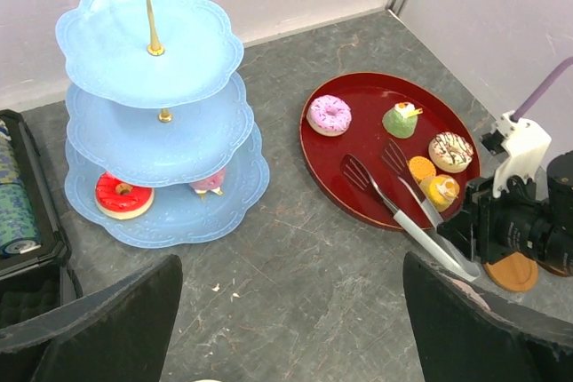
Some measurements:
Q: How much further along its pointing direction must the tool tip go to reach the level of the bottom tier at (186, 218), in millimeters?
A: The bottom tier at (186, 218): 230 mm.
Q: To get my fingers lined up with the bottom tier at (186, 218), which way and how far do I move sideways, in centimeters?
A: For the bottom tier at (186, 218): 13.7 cm left.
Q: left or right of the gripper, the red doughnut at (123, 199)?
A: From what I can see, left.
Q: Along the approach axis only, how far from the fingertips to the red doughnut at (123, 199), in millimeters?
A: I'd say 223 mm.
